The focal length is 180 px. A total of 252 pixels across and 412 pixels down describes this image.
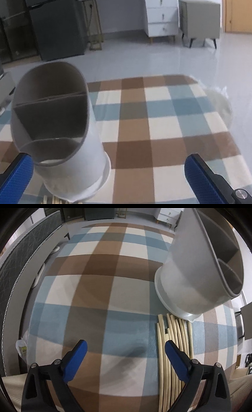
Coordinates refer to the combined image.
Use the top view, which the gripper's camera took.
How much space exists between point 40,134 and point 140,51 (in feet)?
5.273

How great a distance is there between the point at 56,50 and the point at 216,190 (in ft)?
6.361

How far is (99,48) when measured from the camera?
6.307 ft

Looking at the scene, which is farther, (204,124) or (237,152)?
(204,124)

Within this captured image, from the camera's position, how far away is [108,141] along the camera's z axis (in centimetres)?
34.3

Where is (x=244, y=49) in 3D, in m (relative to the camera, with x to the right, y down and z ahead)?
(1.346, -0.579, 1.659)

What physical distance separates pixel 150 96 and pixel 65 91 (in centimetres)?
25.6

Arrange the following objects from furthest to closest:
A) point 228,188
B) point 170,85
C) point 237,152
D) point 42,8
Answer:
point 42,8 → point 170,85 → point 237,152 → point 228,188

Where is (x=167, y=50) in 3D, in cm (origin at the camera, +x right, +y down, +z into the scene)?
(40.8, -49.3, 168.8)

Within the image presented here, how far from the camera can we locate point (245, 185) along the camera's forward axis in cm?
22.3

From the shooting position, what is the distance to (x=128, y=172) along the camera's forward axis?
28.1cm

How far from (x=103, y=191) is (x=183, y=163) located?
0.137 metres

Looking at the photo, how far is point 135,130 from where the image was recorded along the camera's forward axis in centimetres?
36.2

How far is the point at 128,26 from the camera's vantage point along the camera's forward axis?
2186 mm

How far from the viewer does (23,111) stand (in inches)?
8.53

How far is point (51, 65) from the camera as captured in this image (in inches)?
9.06

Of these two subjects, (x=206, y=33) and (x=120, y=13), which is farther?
(x=120, y=13)
